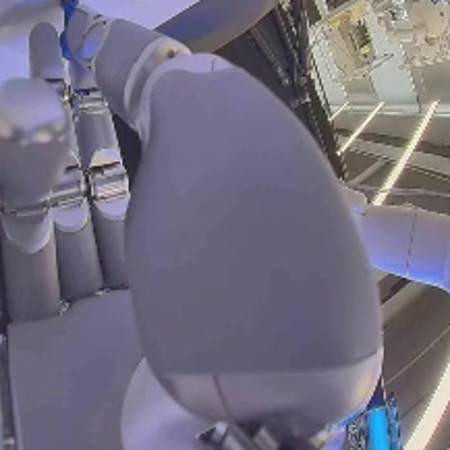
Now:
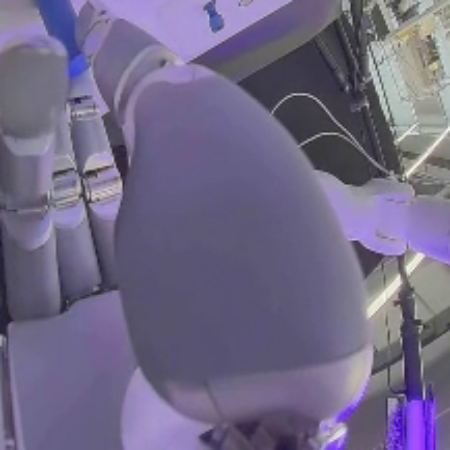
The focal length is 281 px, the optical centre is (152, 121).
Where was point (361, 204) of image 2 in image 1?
hidden
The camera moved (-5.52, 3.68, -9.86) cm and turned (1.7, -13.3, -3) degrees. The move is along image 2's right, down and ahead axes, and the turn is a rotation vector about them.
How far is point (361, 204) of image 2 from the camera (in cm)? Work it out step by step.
Match in image 1: hidden, so can't triangulate
Estimated depth ≈ 40.0 cm
